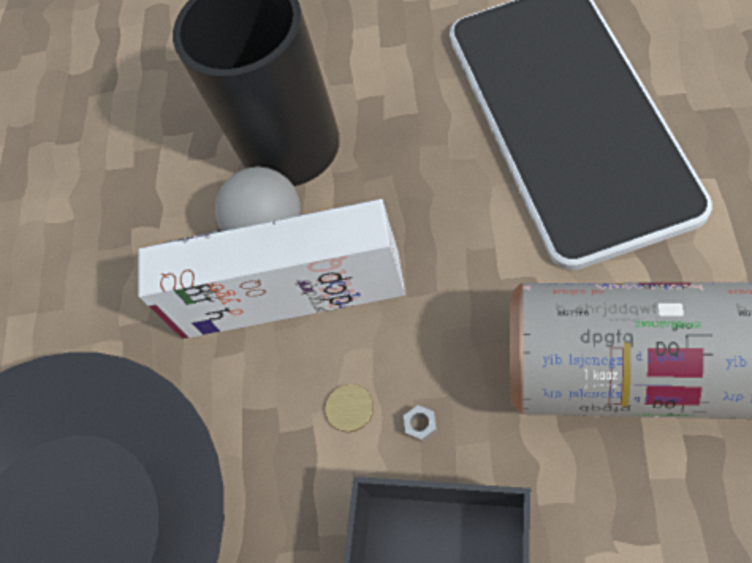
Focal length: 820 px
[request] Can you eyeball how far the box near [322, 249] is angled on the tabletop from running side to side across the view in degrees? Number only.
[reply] 8
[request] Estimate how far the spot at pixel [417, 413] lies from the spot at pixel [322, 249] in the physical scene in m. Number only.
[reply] 0.081
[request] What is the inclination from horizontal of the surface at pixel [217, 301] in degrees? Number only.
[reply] 90
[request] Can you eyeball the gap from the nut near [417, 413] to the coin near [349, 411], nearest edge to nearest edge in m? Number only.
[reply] 0.015
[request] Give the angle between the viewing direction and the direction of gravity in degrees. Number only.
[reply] 27
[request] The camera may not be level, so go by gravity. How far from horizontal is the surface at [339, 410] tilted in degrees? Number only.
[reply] 0
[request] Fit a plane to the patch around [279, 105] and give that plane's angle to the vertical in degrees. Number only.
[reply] 1
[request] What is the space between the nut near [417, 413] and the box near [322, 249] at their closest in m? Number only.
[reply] 0.055
